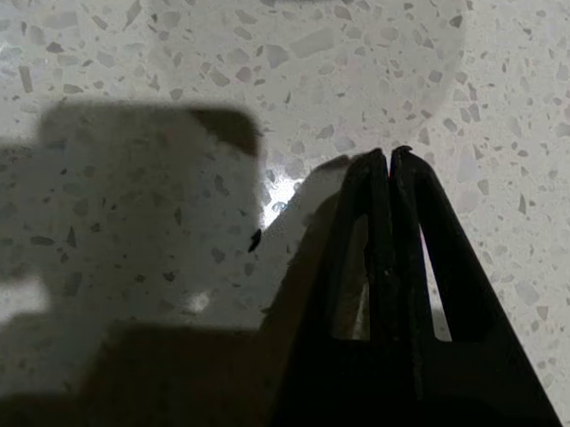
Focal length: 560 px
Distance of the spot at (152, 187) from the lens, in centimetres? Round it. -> roughly 13 centimetres
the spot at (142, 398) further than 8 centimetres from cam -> yes
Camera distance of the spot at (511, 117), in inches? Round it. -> roughly 6 inches
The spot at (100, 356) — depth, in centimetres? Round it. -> roughly 13 centimetres
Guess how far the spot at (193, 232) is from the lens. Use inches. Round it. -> roughly 5 inches
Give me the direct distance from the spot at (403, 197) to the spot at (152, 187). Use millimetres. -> roughly 60 millimetres
